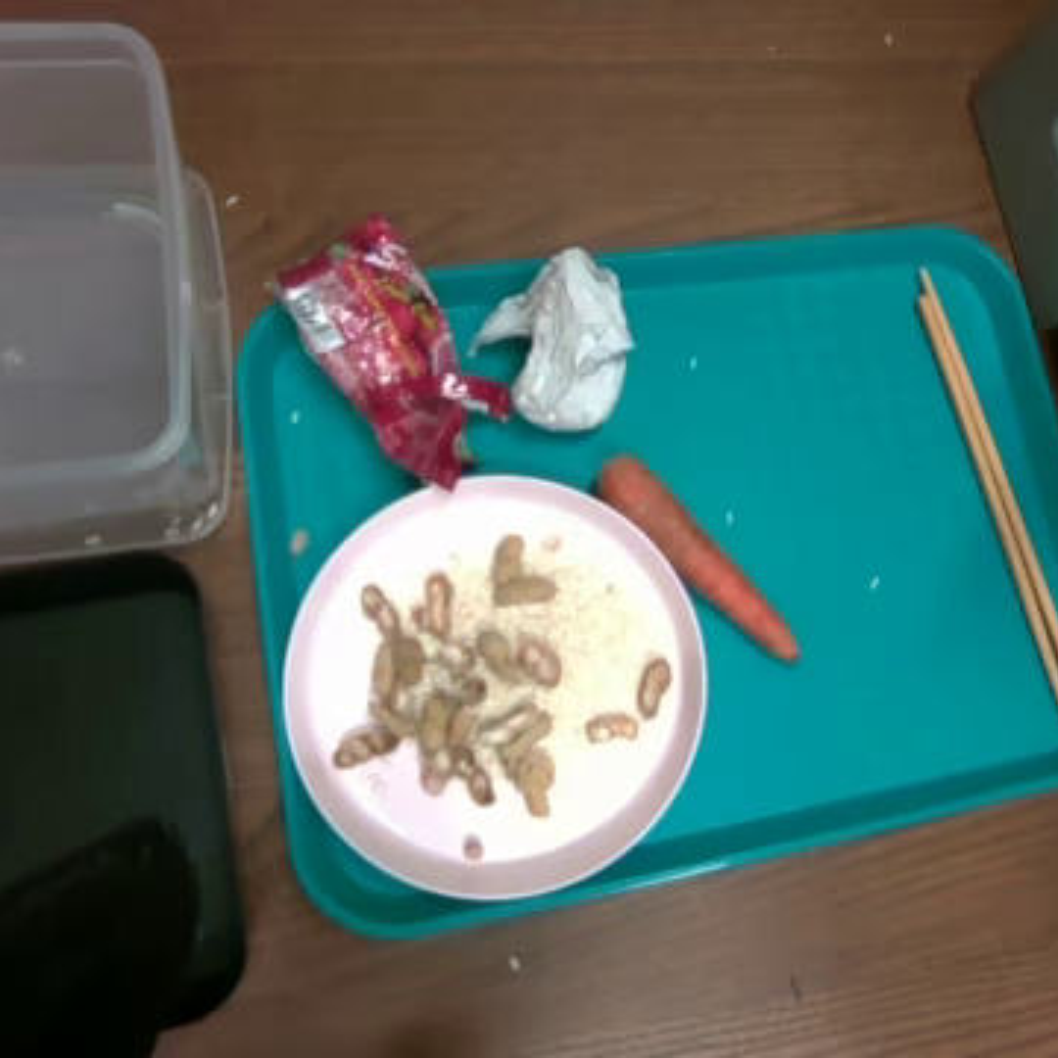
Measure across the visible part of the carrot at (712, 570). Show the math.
True size ≈ 12.9 cm
Edge pixels: (607, 465), (798, 656)
Size in pixels = sqrt((798 - 607)^2 + (656 - 465)^2) = 270 px
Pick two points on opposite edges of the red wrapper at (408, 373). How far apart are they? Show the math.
True size ≈ 11.4 cm
Edge pixels: (324, 252), (466, 455)
Size in pixels = sqrt((466 - 324)^2 + (455 - 252)^2) = 248 px
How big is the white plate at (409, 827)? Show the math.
True size ≈ 18.8 cm
Edge pixels: (495, 477), (495, 897)
Size in pixels = 897 - 477 = 420 px
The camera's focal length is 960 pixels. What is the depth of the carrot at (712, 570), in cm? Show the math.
Distance from the camera = focal length * true size / size in pixels = 960 * 12.9 / 270 = 45.9 cm
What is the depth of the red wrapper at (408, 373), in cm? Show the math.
Distance from the camera = focal length * true size / size in pixels = 960 * 11.4 / 248 = 44.1 cm
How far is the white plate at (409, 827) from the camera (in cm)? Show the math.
Distance from the camera = focal length * true size / size in pixels = 960 * 18.8 / 420 = 43.0 cm
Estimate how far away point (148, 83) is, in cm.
37.2
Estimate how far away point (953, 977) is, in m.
0.456
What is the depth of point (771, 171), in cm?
53.4
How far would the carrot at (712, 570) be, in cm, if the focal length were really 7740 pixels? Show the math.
Distance from the camera = focal length * true size / size in pixels = 7740 * 12.9 / 270 = 369.8 cm
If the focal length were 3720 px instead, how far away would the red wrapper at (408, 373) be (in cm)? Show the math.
Distance from the camera = focal length * true size / size in pixels = 3720 * 11.4 / 248 = 171.0 cm
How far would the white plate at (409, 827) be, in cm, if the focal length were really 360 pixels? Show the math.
Distance from the camera = focal length * true size / size in pixels = 360 * 18.8 / 420 = 16.1 cm
